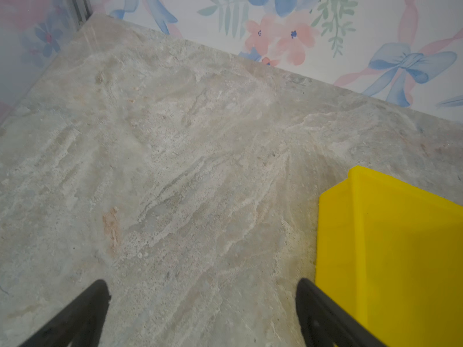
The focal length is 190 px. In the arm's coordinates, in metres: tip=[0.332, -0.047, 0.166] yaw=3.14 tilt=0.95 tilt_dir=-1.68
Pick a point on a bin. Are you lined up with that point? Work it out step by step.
Bin: pixel (332, 228)
Where the gripper would land if lowered straight down: (180, 286)
Offset right in the image ≈ 0.192 m
Offset up in the image ≈ 0.060 m
Image right, in the arm's axes = (cos(yaw), sin(yaw)) = (cos(3.14), sin(3.14)) = (-1.000, 0.002)
Image up, in the arm's axes = (-sin(yaw), cos(yaw)) = (-0.002, -1.000)
Move = offset right × image right + offset up × image up = 0.192 × (-1.000, 0.002) + 0.060 × (-0.002, -1.000) = (-0.192, -0.060) m
Target = tip + move = (0.332, -0.047) + (-0.192, -0.060) = (0.140, -0.107) m
Length of the move = √((-0.192)² + (-0.060)²) = 0.201 m
Lined up (within 0.02 m)? 0.201 ≥ 0.02, so no
